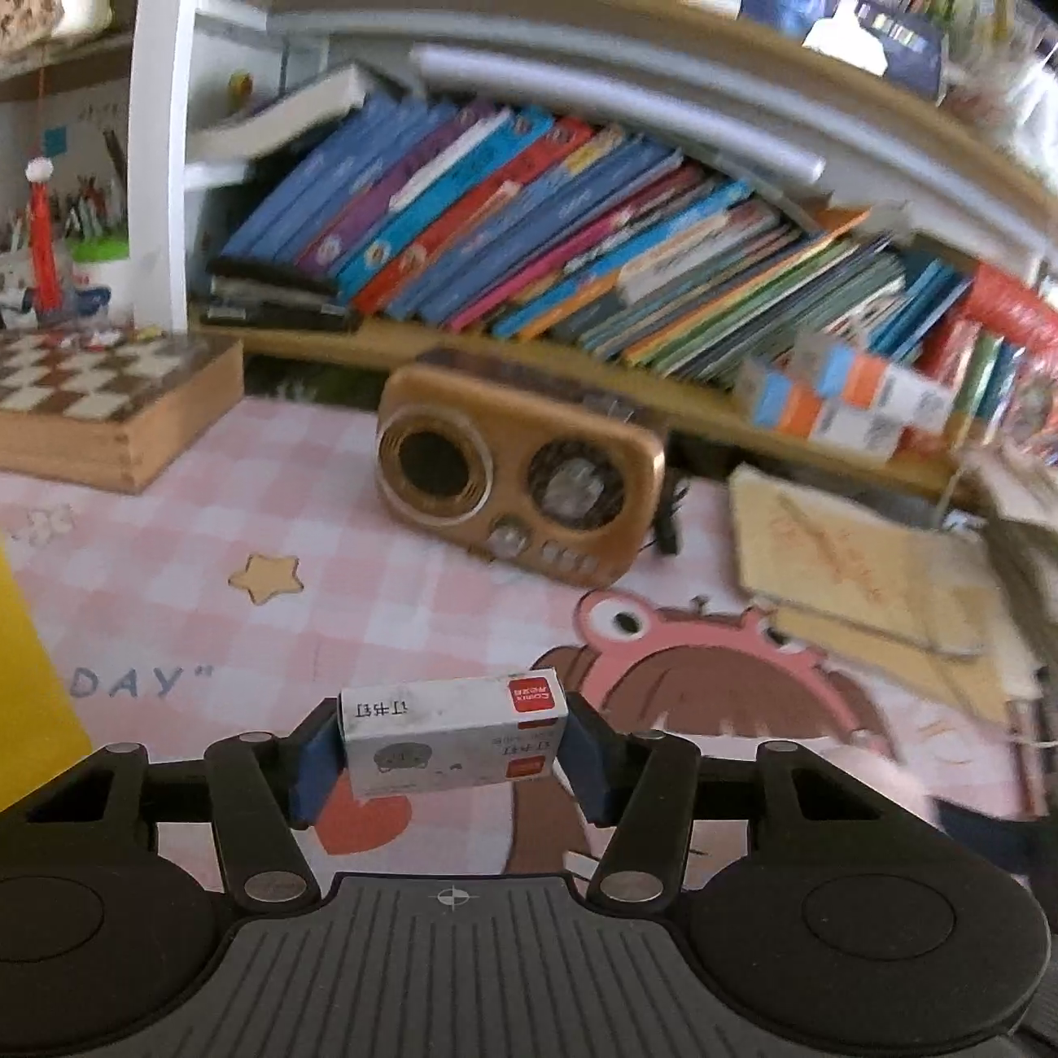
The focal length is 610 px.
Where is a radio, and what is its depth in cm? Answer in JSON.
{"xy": [520, 497], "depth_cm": 27.8}
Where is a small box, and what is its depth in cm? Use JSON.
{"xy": [455, 737], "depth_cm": 12.0}
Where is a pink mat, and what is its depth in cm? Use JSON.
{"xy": [308, 522], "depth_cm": 31.2}
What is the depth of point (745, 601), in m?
0.307
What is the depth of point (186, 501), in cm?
31.4
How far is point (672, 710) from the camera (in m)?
0.243
